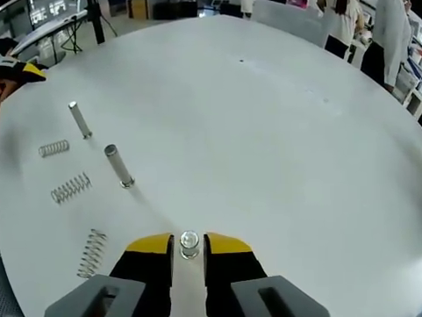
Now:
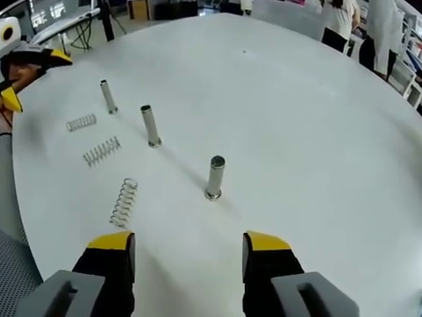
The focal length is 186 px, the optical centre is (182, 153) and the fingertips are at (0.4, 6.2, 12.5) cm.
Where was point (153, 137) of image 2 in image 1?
[125, 178]
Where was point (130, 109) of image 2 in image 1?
[105, 133]
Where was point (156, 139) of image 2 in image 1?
[128, 179]
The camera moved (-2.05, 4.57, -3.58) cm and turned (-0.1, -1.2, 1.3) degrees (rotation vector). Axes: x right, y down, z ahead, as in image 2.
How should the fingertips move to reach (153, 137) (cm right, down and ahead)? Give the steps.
Match in image 1: (125, 178)
Lens distortion: small
Corrected for the turn = (125, 178) rotated by (0.1, 1.2, -1.3) degrees = (130, 179)
Parallax in y = 179 − 137 = 42 px
Pixels from centre = 179 − 153 = 26 px
Depth = (focal length × move down − pixels from centre × move ahead) / parallax = (186 × 4.57 − 26 × (-3.58)) / 42 = (850.02 − (-93.08)) / 42 = 943.1 / 42 = 22.5 cm
Right of the camera = (x − centre x) × depth / focal length = (153 − 182) × 22.5 / 186 = -3.5 cm
Down from the camera = (y − centre y) × depth / focal length = (137 − 153) × 22.5 / 186 = -1.9 cm
From the fingertips = (right, down, depth) − fingertips = (-3.5, -1.9, 22.5) − (0.4, 6.2, 12.5) = (-3.9, -8.1, 10.0) cm
If I closed now, would that point be between the fingertips? no
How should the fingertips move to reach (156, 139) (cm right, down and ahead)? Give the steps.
Match in image 1: (128, 179)
Lens distortion: small
Corrected for the turn = (128, 179) rotated by (0.1, 1.2, -1.3) degrees = (133, 180)
Parallax in y = 180 − 139 = 41 px
Pixels from centre = 180 − 153 = 27 px
Depth = (focal length × move down − pixels from centre × move ahead) / parallax = (186 × 4.57 − 27 × (-3.58)) / 41 = (850.02 − (-96.66)) / 41 = 946.68 / 41 = 23.1 cm
Right of the camera = (x − centre x) × depth / focal length = (156 − 182) × 23.1 / 186 = -3.2 cm
Down from the camera = (y − centre y) × depth / focal length = (139 − 153) × 23.1 / 186 = -1.7 cm
From the fingertips = (right, down, depth) − fingertips = (-3.2, -1.7, 23.1) − (0.4, 6.2, 12.5) = (-3.6, -7.9, 10.6) cm
If I closed now, would that point be between the fingertips? no
